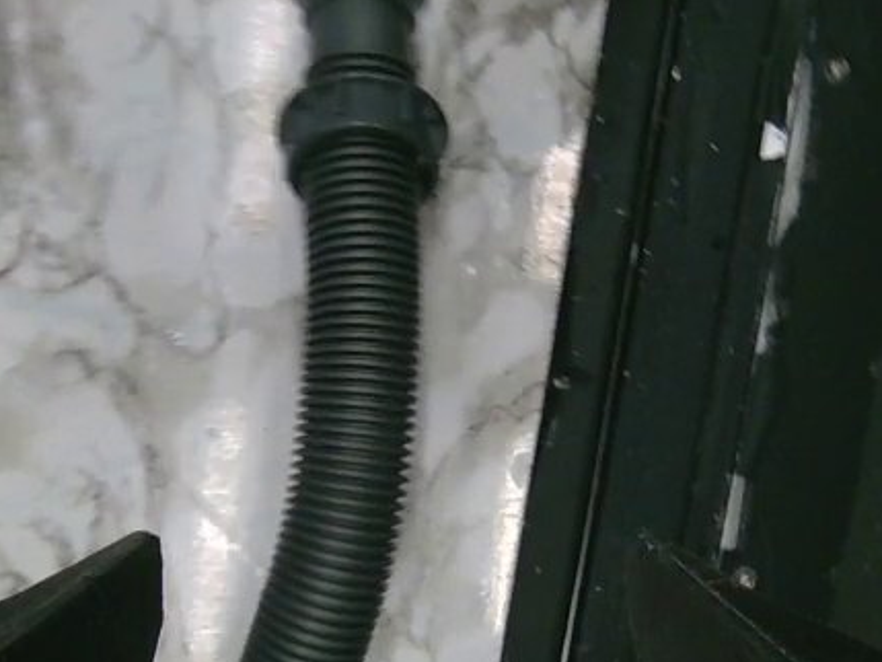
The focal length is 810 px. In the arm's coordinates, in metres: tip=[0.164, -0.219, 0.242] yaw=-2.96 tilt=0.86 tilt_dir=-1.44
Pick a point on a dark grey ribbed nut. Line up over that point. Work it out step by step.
Dark grey ribbed nut: at (352, 103)
Going straight down, the gripper lands at: (386, 496)
Error right in the image ≈ -0.011 m
Error up in the image ≈ 0.142 m
Image right, in the arm's axes = (cos(yaw), sin(yaw)) = (cos(-2.96), sin(-2.96)) = (-0.984, -0.181)
Image up, in the arm's axes = (-sin(yaw), cos(yaw)) = (0.181, -0.984)
Move = error right × image right + error up × image up = -0.011 × (-0.984, -0.181) + 0.142 × (0.181, -0.984) = (0.037, -0.138) m
New position = tip + move = (0.164, -0.219) + (0.037, -0.138) = (0.201, -0.357) m
Length of the move = √(0.037² + (-0.138)²) = 0.143 m
Lined up already (within 0.02 m)? 0.143 ≥ 0.02, so no
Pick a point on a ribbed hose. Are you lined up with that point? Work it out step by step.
Ribbed hose: at (329, 568)
Going straight down, the gripper lands at: (386, 496)
Error right in the image ≈ -0.021 m
Error up in the image ≈ -0.026 m
Image right, in the arm's axes = (cos(yaw), sin(yaw)) = (cos(-2.96), sin(-2.96)) = (-0.984, -0.181)
Image up, in the arm's axes = (-sin(yaw), cos(yaw)) = (0.181, -0.984)
Move = error right × image right + error up × image up = -0.021 × (-0.984, -0.181) + (-0.026) × (0.181, -0.984) = (0.016, 0.029) m
New position = tip + move = (0.164, -0.219) + (0.016, 0.029) = (0.180, -0.190) m
Length of the move = √(0.016² + 0.029²) = 0.033 m
Lined up (within 0.02 m)? 0.033 ≥ 0.02, so no
